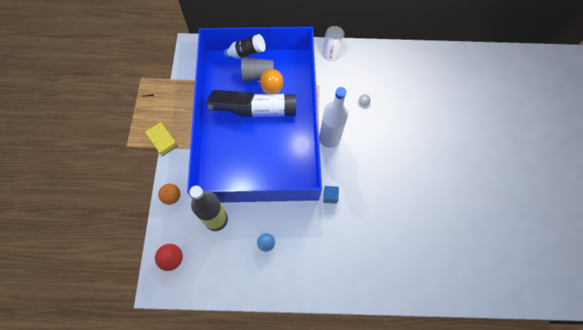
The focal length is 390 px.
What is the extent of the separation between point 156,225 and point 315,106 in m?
0.635

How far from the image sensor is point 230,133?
1.358m

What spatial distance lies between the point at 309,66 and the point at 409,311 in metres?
0.900

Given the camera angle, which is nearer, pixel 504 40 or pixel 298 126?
pixel 298 126

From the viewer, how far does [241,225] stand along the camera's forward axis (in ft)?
4.086

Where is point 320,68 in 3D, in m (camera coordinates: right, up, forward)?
(0.109, 0.360, 1.462)

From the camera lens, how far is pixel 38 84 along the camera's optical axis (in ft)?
7.421

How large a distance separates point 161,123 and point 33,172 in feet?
3.902

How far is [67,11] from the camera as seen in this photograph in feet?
8.057

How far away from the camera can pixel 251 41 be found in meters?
1.306

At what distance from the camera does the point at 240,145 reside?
1.342 m

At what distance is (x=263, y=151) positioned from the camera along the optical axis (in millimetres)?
1335

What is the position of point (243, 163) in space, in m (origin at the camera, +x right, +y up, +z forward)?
(-0.161, 0.003, 1.318)

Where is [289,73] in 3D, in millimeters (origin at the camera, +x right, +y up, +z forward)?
(-9, 336, 1448)

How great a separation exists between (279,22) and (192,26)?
37.4 centimetres

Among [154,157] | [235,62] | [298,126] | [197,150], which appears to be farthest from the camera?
[154,157]

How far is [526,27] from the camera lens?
162.9 cm

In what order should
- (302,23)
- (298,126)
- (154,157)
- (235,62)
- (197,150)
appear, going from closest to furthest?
(197,150) → (298,126) → (235,62) → (302,23) → (154,157)

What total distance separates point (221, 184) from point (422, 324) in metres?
1.203

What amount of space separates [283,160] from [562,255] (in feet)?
3.043

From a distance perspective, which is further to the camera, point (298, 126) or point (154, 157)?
point (154, 157)

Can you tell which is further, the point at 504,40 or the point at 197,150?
the point at 504,40

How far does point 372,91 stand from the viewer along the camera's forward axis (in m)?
1.429
